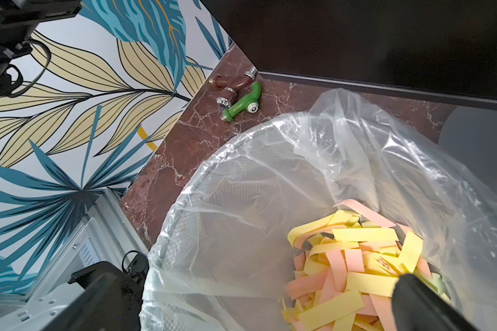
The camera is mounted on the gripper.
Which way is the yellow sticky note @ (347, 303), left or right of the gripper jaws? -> Right.
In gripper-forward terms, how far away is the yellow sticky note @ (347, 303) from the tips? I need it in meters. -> Approximately 0.15 meters.
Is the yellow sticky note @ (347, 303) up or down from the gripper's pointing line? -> Down.
